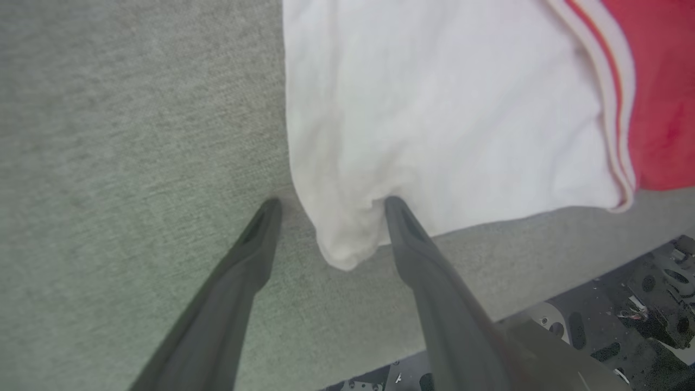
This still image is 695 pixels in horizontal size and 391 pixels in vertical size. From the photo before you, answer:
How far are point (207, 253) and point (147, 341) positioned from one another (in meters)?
0.048

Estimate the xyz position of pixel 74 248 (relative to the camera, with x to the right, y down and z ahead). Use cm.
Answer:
(-9.9, 2.3, 9.2)

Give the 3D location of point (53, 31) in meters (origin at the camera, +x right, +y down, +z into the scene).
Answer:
(-0.091, -0.049, 0.077)

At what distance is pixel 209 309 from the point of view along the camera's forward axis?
2.42 inches

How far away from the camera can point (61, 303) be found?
0.095m

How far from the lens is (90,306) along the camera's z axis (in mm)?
98

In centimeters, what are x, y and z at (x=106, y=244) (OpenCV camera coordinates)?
(-8.7, 2.1, 9.4)

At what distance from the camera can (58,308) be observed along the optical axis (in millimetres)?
95

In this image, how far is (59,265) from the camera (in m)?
0.092

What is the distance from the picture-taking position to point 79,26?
77 millimetres

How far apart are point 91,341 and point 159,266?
0.150ft

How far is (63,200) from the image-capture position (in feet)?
0.288

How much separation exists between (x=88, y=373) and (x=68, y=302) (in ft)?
0.118

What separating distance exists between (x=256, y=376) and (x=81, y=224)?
0.095 metres

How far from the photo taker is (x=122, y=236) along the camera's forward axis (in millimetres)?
94

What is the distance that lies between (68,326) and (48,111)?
82 mm

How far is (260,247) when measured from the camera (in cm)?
8.0

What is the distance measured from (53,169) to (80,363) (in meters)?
0.082
